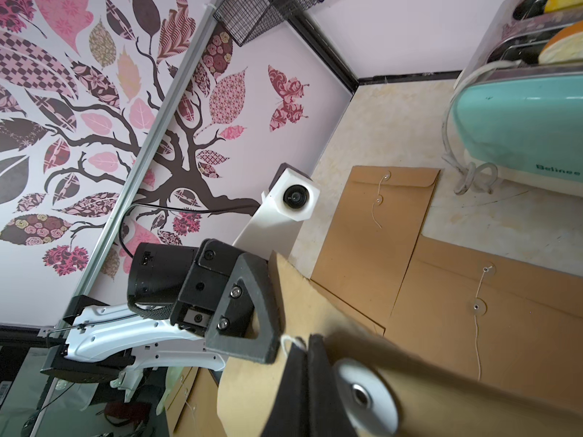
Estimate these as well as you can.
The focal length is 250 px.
Query: Find which of the spot at pixel (431, 148) and the spot at pixel (121, 365) lies farther from the camera.
Result: spot at pixel (431, 148)
Query: Say the depth of the spot at pixel (61, 159). Answer in m.
Result: 0.585
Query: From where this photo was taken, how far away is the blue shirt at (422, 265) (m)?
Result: Not found.
